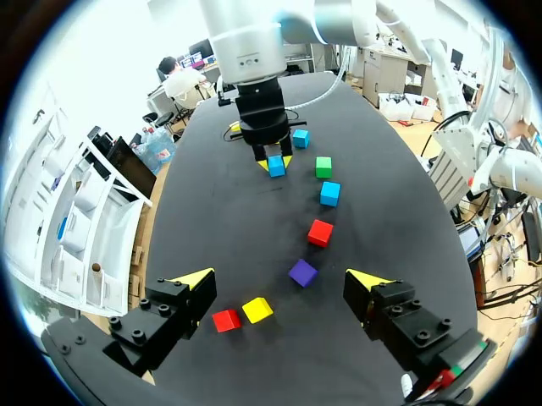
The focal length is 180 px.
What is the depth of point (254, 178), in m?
0.38
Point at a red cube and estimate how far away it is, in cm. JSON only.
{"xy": [226, 320], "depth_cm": 21.5}
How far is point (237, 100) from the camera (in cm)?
22.0
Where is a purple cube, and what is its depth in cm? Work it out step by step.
Position in the image: (302, 272)
Edges: (295, 282), (310, 264)
Size in the image = sqrt((310 - 295)^2 + (282 - 264)^2) = 23 px
Physical size ≈ 3.2 cm
Distance from the camera = focal length * physical size / size in the image = 180 * 3.2 / 23 = 25.0 cm
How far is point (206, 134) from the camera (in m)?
0.54
